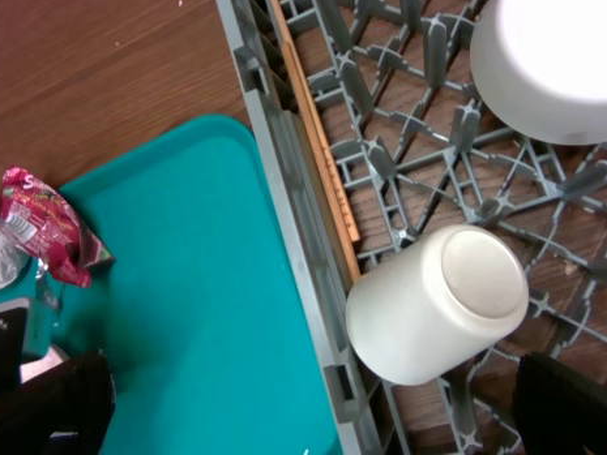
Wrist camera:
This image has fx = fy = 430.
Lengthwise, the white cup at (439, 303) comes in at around 9 centimetres.
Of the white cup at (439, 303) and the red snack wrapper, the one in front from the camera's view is the white cup.
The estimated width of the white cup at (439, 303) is 6 centimetres.
